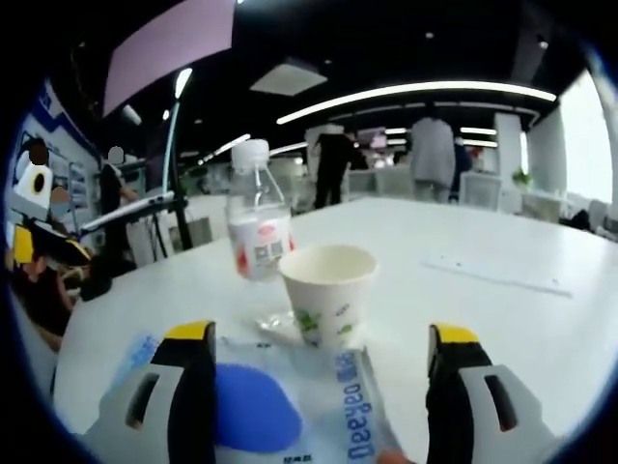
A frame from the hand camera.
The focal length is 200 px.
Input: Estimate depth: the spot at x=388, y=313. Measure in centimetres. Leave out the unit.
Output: 19.9
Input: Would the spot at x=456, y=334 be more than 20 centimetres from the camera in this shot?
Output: no
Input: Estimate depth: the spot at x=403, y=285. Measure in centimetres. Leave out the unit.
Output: 24.6
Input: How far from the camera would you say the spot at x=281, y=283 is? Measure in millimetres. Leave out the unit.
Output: 278
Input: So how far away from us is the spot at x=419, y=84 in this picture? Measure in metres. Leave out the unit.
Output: 2.580
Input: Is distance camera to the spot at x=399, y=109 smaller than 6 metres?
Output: yes
